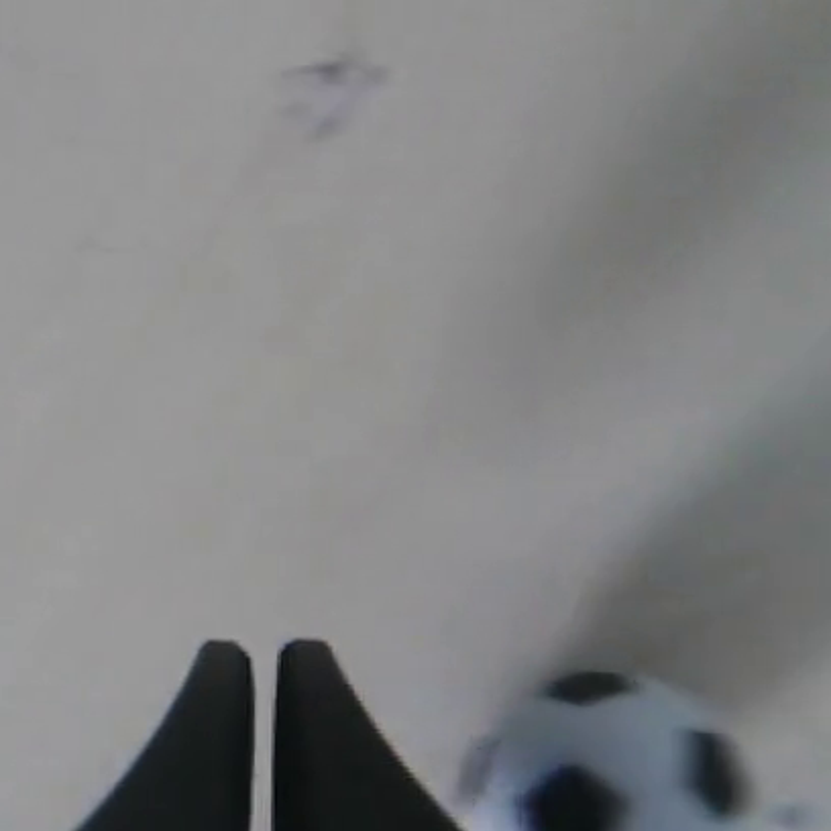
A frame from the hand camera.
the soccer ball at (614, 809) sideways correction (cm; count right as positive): 3.9
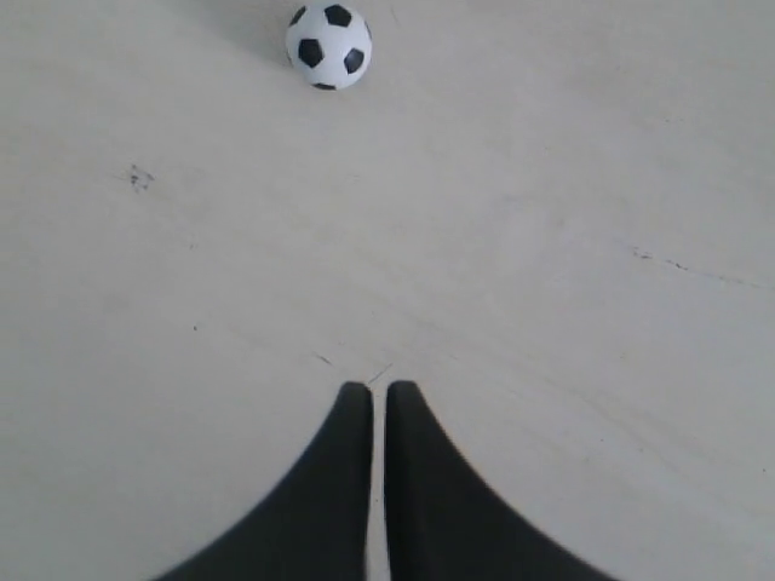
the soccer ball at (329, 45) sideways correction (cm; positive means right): -2.0
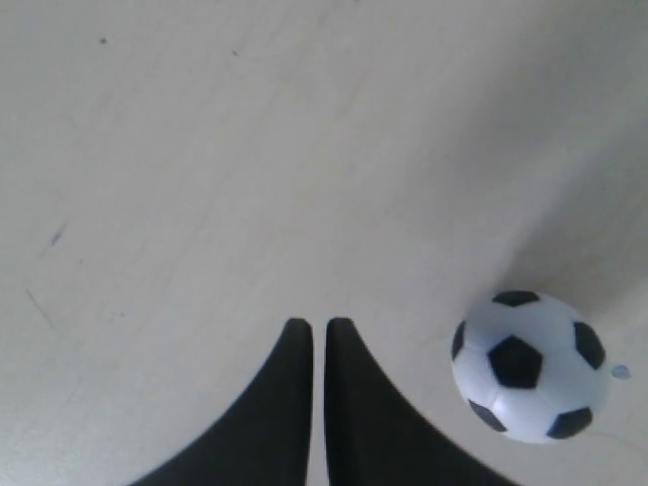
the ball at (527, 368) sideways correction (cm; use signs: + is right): 4.5
